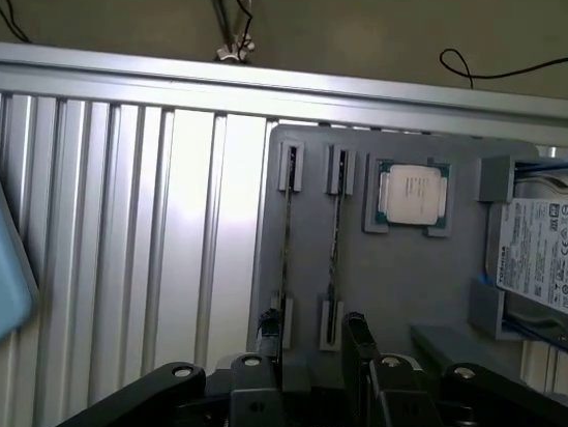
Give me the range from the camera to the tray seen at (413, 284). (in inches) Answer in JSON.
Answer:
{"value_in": 12.1}
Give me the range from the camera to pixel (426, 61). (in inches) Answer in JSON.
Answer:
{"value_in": 45.2}
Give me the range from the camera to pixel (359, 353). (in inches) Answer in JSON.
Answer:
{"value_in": 4.7}
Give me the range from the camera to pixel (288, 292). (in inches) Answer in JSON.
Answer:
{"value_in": 11.8}
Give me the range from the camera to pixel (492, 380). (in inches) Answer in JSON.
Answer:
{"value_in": 3.8}
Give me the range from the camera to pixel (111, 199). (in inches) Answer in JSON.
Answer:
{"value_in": 12.0}
